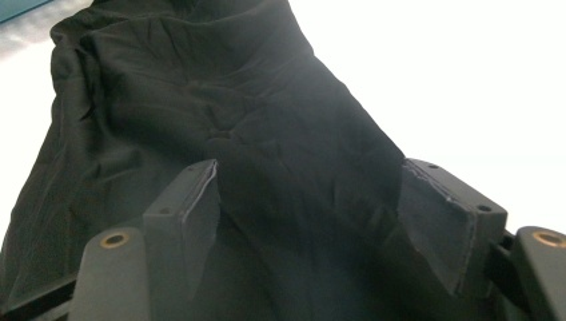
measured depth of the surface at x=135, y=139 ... 7.4 inches
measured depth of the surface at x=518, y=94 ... 7.2 inches
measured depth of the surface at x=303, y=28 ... 9.9 inches
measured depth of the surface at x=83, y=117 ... 7.9 inches
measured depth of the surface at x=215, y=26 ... 9.4 inches
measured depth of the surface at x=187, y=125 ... 7.4 inches
